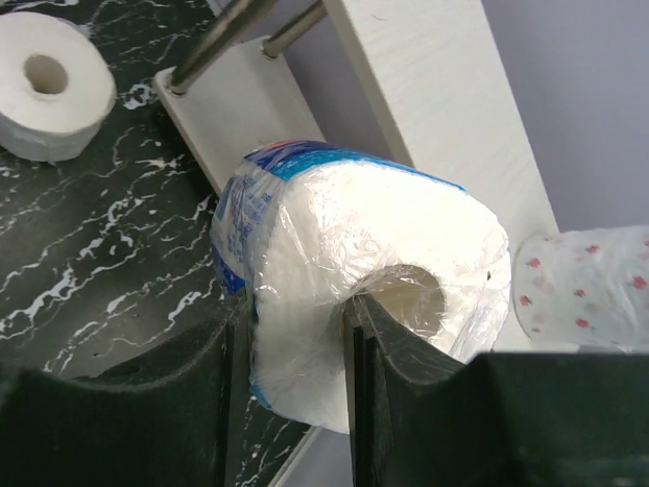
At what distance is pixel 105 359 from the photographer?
47.3cm

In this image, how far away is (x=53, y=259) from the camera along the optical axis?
1.474 feet

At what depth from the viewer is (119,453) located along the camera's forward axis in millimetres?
48

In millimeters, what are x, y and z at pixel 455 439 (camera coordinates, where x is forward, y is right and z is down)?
(47, 15, 23)

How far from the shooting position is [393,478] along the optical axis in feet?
0.239

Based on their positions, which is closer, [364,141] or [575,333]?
[575,333]

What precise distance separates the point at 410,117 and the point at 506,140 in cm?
14.9

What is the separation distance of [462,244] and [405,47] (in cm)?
22.9

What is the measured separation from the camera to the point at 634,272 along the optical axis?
0.319 meters

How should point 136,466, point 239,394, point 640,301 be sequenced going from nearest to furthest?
point 136,466 < point 239,394 < point 640,301

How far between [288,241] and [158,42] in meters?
0.545

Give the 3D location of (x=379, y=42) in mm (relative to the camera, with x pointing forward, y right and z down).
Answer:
(293, 39, -144)

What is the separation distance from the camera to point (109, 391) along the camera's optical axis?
0.043 meters

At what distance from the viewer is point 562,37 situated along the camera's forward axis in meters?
0.416

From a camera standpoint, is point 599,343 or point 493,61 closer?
point 599,343

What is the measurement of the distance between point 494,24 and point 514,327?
1.058ft

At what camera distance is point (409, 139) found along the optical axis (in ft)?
1.004

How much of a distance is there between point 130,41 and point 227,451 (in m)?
0.577

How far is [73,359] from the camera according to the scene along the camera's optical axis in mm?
453

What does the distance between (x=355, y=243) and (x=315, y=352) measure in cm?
3.8

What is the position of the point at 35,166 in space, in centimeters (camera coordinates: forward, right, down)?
(44.7, -31.7, -8.5)

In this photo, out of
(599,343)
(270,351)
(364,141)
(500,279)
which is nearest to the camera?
(270,351)

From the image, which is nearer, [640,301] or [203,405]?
[203,405]
